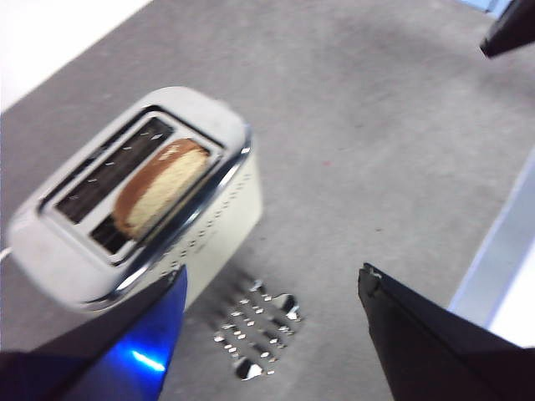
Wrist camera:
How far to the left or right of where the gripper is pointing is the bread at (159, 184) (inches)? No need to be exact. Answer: 4 inches left
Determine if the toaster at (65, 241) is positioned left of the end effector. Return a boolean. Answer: True
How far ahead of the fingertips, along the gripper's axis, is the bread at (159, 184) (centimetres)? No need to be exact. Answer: Approximately 20 centimetres
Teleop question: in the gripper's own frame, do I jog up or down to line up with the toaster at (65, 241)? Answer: Down
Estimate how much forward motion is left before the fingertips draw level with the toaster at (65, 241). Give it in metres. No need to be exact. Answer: Approximately 0.21 metres
